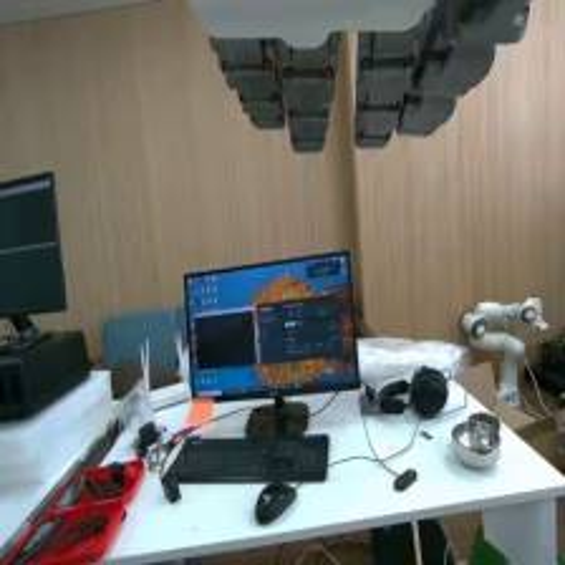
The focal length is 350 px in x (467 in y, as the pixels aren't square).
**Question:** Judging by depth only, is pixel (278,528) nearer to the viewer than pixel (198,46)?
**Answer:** yes

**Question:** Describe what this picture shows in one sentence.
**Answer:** A white desk holds a monitor, a black keyboard and mouse, headphones, a shiny metal container and a red tray of tools, with dark gripper fingers hanging at the top and a white robot arm in the background on the right.

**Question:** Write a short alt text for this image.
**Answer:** A cluttered white computer desk seen from beneath a robotic gripper.

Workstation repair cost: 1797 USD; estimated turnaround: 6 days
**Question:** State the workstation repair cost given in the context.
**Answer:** 1797 USD

